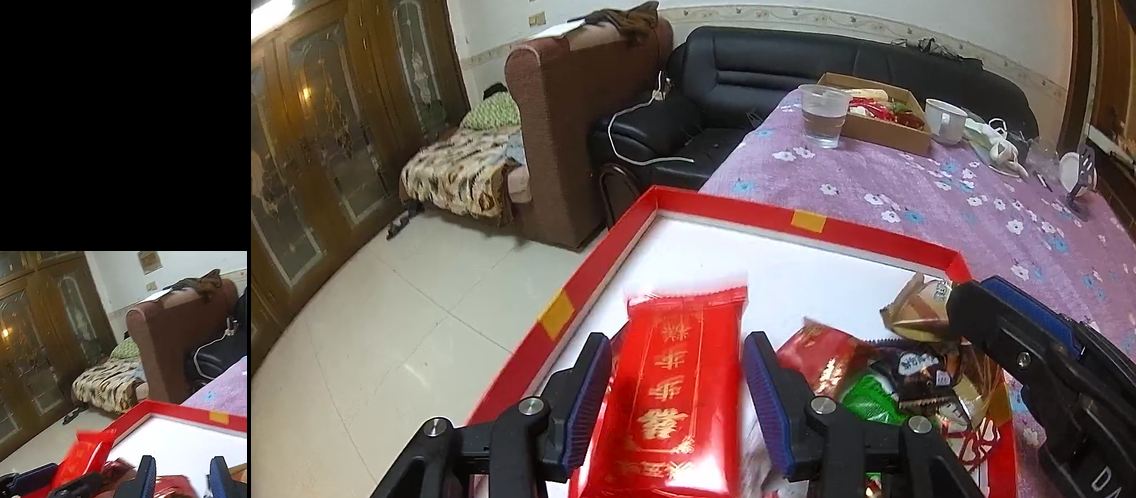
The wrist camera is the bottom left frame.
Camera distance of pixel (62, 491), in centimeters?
13.7 centimeters.
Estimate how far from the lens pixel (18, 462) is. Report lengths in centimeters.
232.4 centimeters.
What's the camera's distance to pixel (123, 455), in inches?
11.2 inches.
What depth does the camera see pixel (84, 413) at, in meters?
2.823 meters.
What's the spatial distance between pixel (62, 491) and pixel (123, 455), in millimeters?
157 millimeters.
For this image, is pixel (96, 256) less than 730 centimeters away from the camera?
Yep.
